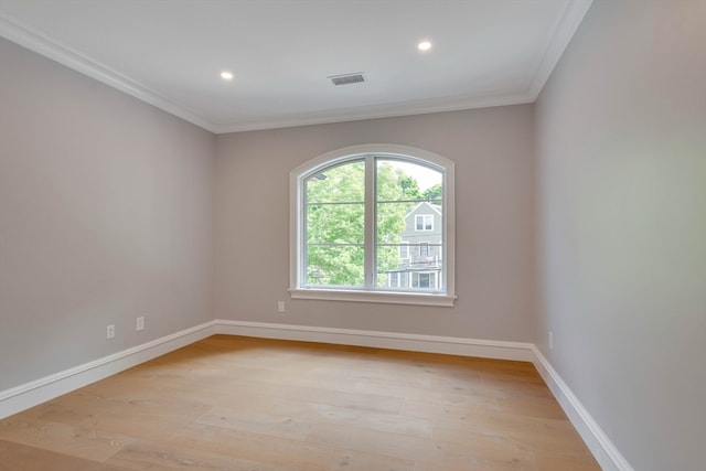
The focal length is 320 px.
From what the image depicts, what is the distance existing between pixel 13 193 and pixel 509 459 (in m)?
3.54

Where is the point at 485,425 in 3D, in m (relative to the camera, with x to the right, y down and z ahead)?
(0.86, 1.23, 2.06)

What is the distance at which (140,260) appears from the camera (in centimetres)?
309

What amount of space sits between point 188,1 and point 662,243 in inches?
107

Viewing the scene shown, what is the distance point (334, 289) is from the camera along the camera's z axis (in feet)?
12.3

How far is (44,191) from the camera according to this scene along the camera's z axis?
2.33m

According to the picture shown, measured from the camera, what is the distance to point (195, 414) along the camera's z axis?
2.19 metres

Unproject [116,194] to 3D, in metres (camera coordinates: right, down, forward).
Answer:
(-2.13, -0.37, 2.85)

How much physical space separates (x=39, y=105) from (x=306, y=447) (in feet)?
9.84

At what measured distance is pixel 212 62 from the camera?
8.53ft

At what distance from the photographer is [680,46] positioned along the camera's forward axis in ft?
3.73

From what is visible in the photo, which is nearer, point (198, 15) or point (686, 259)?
point (686, 259)

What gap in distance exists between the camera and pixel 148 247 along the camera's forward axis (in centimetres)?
318

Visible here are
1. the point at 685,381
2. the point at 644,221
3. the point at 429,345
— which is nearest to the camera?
the point at 685,381

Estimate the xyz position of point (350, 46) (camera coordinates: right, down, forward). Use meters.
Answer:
(-0.02, -1.42, 2.39)

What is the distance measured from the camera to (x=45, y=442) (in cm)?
187

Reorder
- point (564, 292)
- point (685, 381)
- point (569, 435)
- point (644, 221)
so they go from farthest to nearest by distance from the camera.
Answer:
1. point (564, 292)
2. point (569, 435)
3. point (644, 221)
4. point (685, 381)

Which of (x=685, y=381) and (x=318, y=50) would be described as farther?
(x=318, y=50)

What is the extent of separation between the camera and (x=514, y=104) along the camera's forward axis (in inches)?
124

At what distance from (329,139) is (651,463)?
3525mm

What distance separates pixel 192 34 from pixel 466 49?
78.8 inches

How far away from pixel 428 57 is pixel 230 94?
76.6 inches

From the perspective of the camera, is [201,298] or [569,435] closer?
[569,435]
